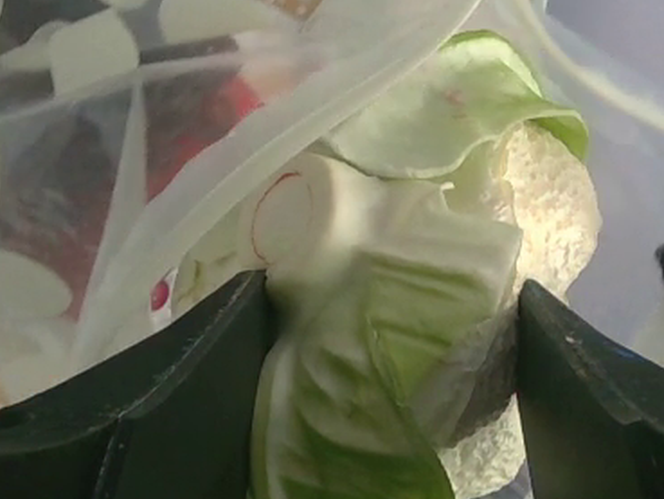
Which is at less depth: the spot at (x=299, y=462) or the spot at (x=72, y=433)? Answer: The spot at (x=72, y=433).
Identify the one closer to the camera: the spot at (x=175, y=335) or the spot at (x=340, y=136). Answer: The spot at (x=175, y=335).
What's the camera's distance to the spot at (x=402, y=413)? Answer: 121 mm.
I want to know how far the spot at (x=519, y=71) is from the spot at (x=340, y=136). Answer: 45 mm.
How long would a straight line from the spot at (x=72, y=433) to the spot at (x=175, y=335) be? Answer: 40 mm.
